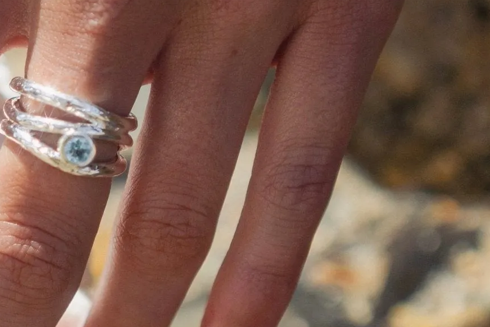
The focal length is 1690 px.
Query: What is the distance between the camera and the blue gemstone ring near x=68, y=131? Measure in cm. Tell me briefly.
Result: Close to 27.3 centimetres.
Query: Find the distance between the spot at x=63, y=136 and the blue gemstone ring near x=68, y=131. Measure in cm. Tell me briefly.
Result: Roughly 0.1 centimetres in a straight line.
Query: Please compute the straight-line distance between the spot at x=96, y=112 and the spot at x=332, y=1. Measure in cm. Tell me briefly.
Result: approx 4.6 centimetres
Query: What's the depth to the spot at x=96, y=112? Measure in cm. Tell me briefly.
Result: Looks like 27.3 centimetres.
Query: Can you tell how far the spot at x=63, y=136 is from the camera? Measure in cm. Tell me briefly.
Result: Looks like 27.3 centimetres.
